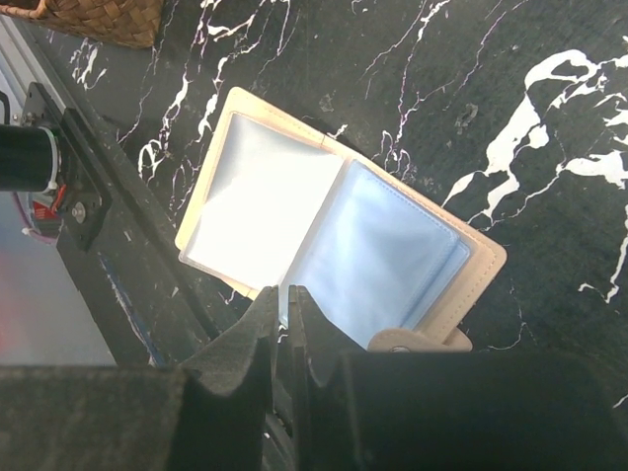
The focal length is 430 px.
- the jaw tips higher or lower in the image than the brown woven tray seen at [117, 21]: Lower.
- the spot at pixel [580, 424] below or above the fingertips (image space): Below.
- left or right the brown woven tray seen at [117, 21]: Left.
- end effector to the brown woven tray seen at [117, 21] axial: 21.7 cm.
